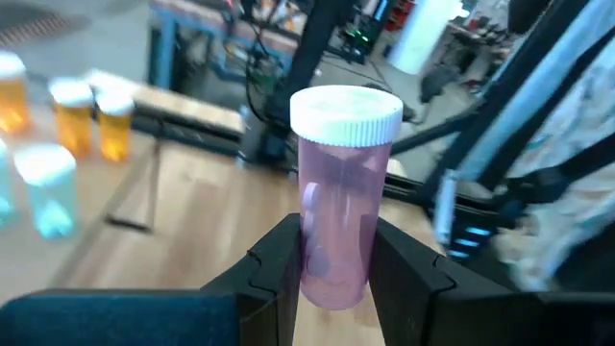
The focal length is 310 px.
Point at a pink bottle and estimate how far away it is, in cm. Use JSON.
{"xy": [344, 115], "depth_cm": 7.1}
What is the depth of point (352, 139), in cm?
7.2
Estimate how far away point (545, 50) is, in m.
0.497
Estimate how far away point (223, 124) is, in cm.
67.1
